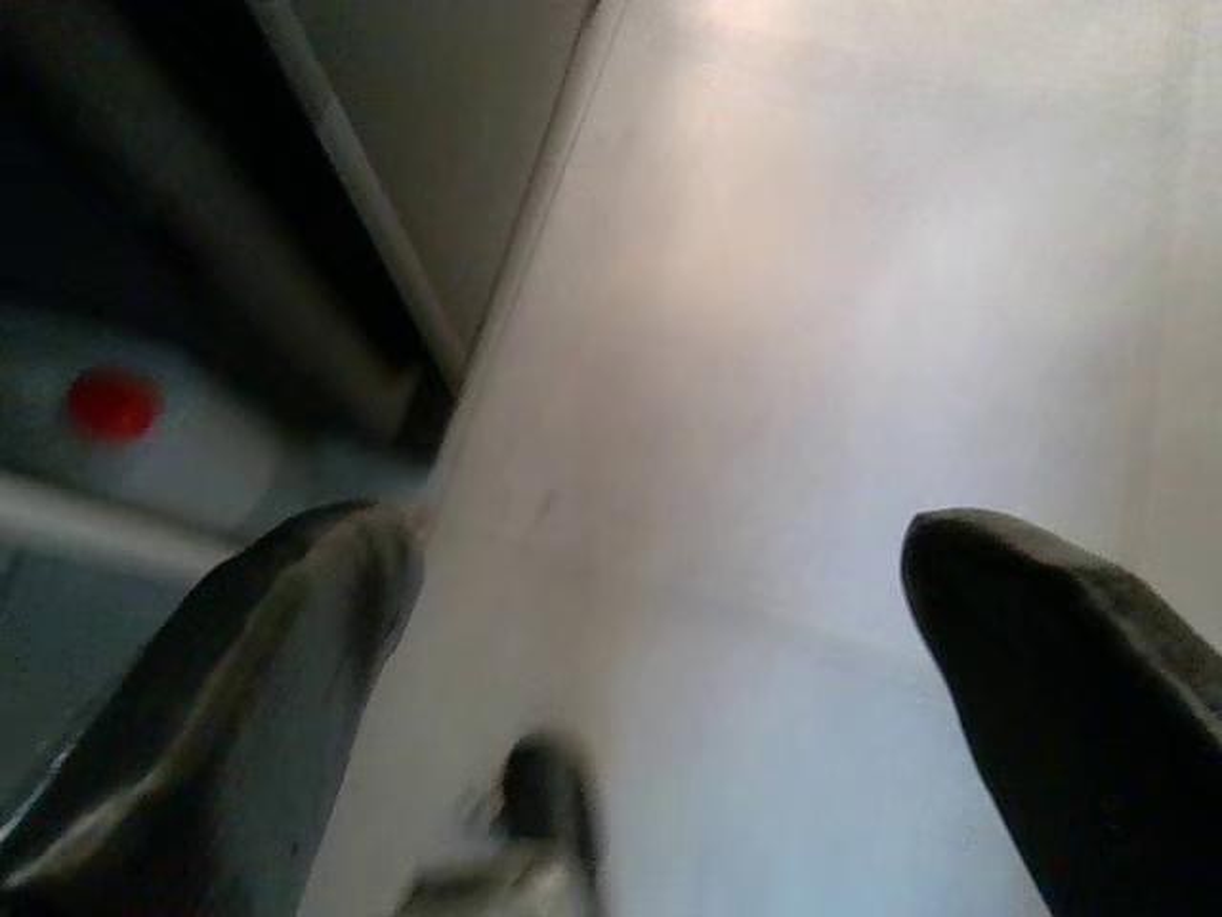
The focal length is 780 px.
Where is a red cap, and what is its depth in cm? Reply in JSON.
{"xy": [111, 405], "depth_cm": 45.4}
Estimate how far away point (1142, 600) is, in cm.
6.9
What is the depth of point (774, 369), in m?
0.687
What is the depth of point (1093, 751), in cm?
6.8
